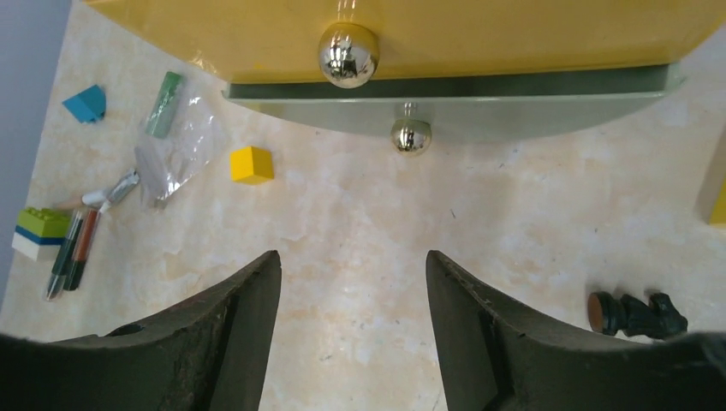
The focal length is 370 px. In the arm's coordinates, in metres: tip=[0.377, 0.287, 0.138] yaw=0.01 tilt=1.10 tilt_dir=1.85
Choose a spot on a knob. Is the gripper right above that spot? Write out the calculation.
Knob: at (348, 42)
Spot straight below the gripper: (434, 264)
Error right in the image ≈ 0.013 m (as if seen from straight overhead; perspective puts the point's pixel left of the landing spot)
Error up in the image ≈ 0.074 m
Image right, in the arm's axes = (cos(yaw), sin(yaw)) = (cos(0.01), sin(0.01)) = (1.000, 0.010)
Image up, in the arm's axes = (-sin(yaw), cos(yaw)) = (-0.010, 1.000)
Move = error right × image right + error up × image up = 0.013 × (1.000, 0.010) + 0.074 × (-0.010, 1.000) = (0.012, 0.074) m
Target = tip + move = (0.377, 0.287) + (0.012, 0.074) = (0.389, 0.361) m
Distance to move = √(0.012² + 0.074²) = 0.075 m
Lined up (within 0.02 m)? 0.075 ≥ 0.02, so no
